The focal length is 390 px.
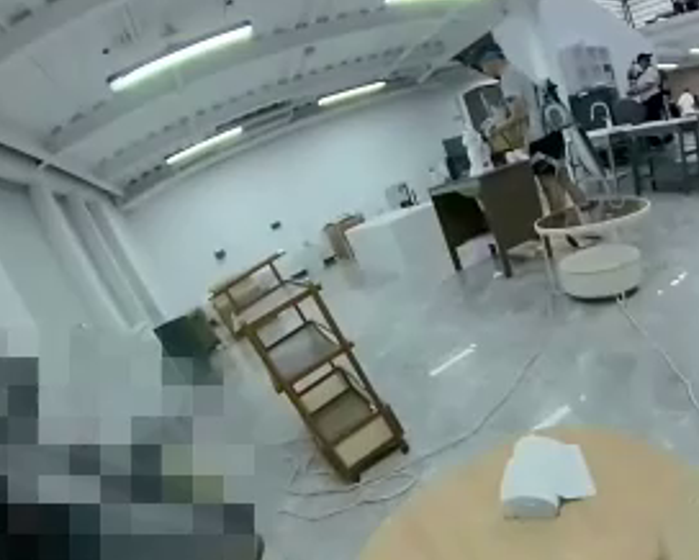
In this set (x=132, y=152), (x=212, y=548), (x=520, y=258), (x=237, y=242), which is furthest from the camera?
(x=237, y=242)

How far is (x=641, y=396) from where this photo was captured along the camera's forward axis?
1005 mm

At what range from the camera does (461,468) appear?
519 millimetres

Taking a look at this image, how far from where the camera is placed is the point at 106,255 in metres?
4.934

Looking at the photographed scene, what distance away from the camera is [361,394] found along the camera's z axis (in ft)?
5.915

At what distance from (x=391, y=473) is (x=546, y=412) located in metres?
0.606

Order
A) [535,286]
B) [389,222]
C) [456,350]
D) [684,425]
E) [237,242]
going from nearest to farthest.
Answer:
1. [684,425]
2. [456,350]
3. [535,286]
4. [389,222]
5. [237,242]

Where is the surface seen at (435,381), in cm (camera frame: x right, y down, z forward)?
(39.8, 46.7, 175.0)

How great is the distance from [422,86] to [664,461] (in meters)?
7.286

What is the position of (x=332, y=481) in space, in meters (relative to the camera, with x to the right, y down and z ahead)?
(-0.094, 0.757, 1.363)

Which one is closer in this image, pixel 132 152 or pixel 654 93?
pixel 654 93

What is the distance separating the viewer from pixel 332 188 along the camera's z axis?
21.551 ft

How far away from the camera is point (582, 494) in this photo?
0.365m

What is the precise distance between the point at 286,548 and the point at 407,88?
6.978 meters

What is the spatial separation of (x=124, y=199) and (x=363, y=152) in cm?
384.1

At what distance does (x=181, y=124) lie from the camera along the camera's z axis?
5.738m

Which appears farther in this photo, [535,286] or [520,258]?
[520,258]

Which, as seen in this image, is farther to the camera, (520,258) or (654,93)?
(654,93)

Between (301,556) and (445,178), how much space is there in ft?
9.828

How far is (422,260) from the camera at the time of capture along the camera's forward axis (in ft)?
12.937

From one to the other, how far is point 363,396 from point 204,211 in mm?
5474

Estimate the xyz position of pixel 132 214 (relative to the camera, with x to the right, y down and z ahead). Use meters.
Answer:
(-3.482, -1.182, 6.404)

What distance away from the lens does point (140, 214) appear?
21.019ft
